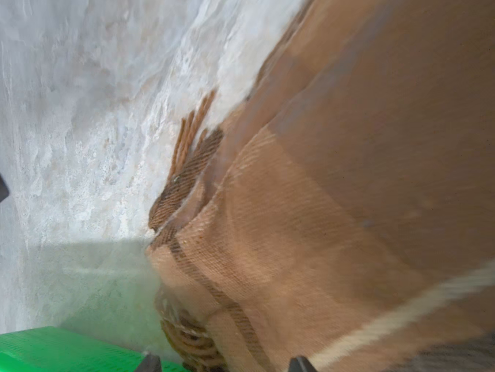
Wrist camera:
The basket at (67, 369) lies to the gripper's left.
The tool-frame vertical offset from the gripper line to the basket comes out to 10.8 cm down.
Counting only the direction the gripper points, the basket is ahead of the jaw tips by 6.6 cm.
